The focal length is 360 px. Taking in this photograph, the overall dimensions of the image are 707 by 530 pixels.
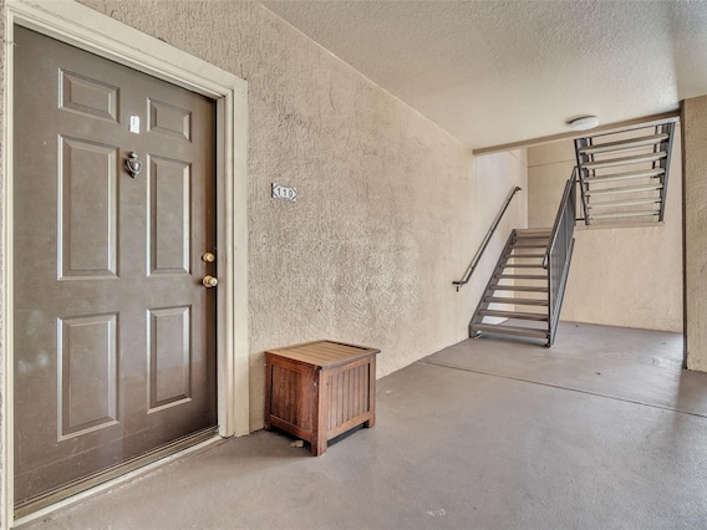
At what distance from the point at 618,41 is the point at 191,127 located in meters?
2.84

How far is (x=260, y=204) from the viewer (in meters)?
2.18

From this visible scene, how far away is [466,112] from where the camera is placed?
11.8ft

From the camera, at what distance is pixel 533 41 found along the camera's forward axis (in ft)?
7.92

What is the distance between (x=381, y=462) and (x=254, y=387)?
857 millimetres

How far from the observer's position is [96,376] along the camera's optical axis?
1692mm

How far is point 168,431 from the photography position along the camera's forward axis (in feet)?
6.33

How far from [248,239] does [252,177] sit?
0.37 metres

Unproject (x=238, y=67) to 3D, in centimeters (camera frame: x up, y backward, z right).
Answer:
(113, -210, -66)

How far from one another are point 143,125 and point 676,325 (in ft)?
21.9

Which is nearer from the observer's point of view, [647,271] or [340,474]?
[340,474]

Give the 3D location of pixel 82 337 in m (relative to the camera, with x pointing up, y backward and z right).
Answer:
(-0.32, -1.65, -1.19)

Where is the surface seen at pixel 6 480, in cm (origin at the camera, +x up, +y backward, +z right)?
(-79, -137, -126)

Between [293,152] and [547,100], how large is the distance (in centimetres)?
250

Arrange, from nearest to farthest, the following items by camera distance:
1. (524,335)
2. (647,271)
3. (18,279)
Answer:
(18,279)
(524,335)
(647,271)

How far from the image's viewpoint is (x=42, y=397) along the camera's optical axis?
155 centimetres

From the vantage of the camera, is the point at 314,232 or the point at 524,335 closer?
the point at 314,232

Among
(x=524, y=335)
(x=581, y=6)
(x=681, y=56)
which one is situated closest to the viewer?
(x=581, y=6)

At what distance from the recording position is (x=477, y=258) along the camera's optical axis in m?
4.80

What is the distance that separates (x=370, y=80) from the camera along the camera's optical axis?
3030mm

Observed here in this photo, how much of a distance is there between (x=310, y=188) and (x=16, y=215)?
1488mm

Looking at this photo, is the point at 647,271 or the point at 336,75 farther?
the point at 647,271

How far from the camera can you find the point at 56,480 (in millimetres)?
1590
